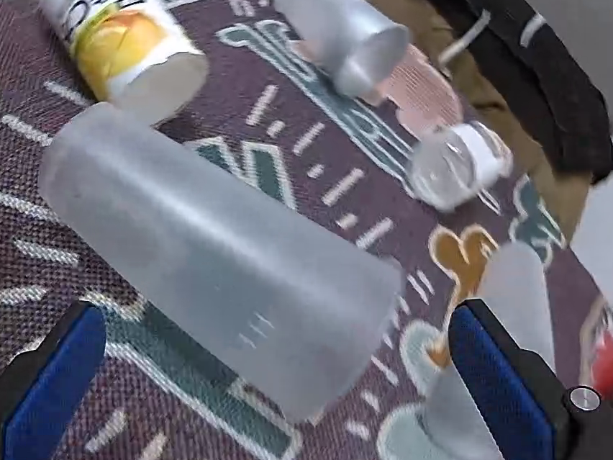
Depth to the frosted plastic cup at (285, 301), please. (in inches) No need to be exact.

6

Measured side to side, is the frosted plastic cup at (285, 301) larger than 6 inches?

No.

